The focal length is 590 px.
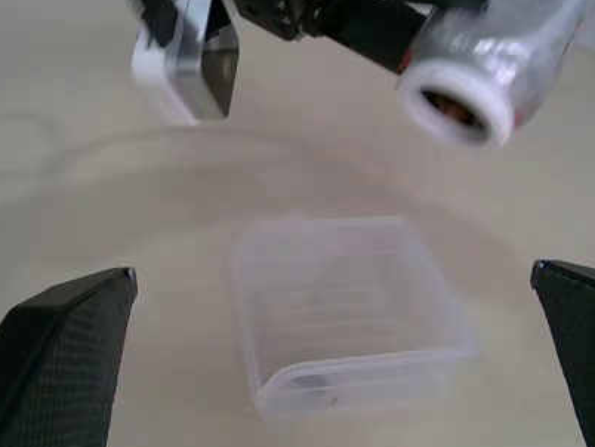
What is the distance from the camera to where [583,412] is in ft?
0.284

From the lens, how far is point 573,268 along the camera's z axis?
0.095 meters

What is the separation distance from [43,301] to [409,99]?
188mm

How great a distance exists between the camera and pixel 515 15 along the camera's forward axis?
0.225 meters

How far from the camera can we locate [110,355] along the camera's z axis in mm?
90

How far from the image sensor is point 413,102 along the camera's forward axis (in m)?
0.238

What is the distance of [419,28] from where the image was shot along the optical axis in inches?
10.10

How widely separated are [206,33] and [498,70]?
11.2 cm

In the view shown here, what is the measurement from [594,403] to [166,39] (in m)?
0.191

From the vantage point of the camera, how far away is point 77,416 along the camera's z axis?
7.4 cm

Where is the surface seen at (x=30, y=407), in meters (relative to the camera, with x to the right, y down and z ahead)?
(-0.029, 0.020, 0.063)

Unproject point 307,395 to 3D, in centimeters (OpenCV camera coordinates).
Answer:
(0.5, 8.5, 28.9)

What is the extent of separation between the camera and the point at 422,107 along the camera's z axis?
23.8 centimetres

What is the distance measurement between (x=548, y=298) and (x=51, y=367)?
0.257 feet

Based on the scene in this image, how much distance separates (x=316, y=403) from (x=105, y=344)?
22.0 centimetres

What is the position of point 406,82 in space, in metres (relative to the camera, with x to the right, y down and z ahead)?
(0.043, -0.056, 0.231)

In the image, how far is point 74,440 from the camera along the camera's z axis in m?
0.073
